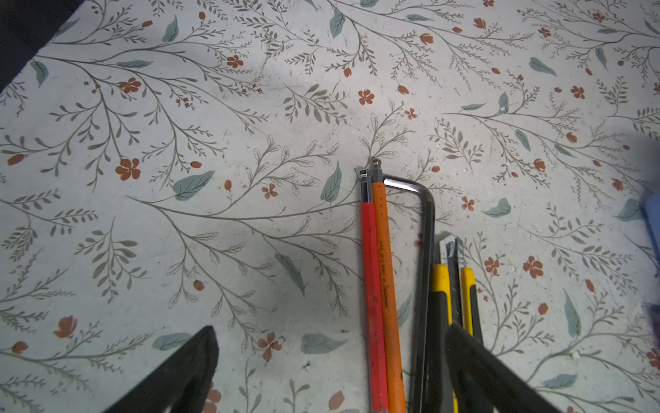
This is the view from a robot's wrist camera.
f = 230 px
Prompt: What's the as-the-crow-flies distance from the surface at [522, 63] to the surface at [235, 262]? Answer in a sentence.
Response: A straight line from the surface at [522, 63] to the surface at [235, 262] would be 347 mm long.

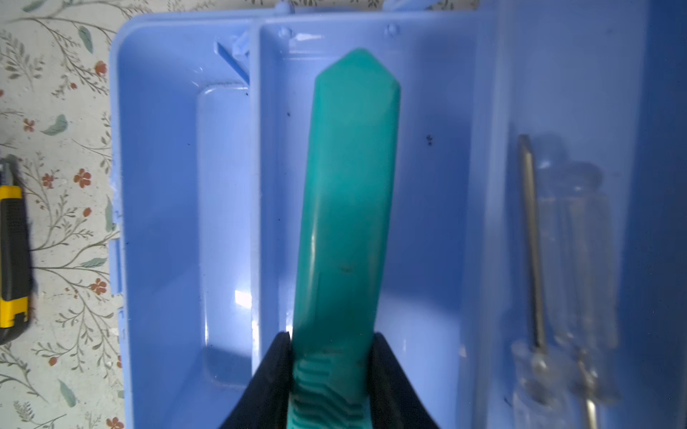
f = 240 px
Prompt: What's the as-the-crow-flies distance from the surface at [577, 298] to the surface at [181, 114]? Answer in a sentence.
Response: A straight line from the surface at [577, 298] to the surface at [181, 114] would be 244 mm long.

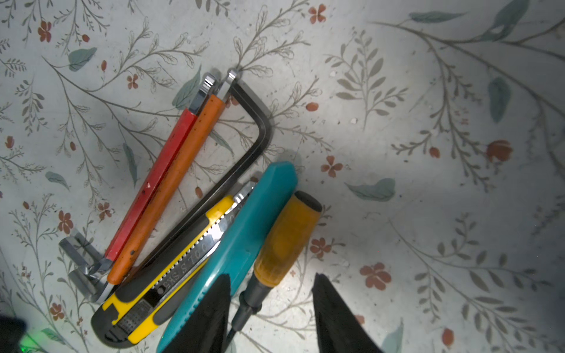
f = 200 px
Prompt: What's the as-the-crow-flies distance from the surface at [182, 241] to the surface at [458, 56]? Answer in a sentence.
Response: A straight line from the surface at [182, 241] to the surface at [458, 56] would be 199 mm long.

